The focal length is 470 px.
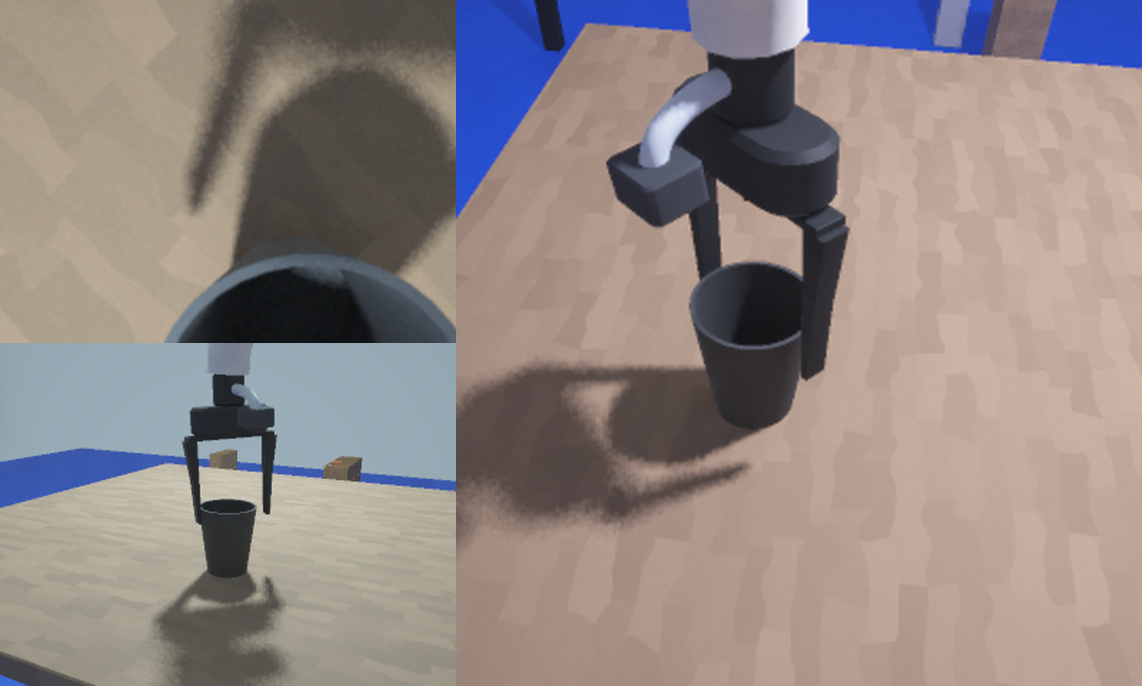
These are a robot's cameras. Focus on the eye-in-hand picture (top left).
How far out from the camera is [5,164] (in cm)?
22.5

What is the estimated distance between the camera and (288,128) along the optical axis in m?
0.214

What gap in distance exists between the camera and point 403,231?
0.212 meters

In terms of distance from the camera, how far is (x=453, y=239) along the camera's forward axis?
8.27 inches

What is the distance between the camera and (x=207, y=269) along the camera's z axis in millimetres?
219
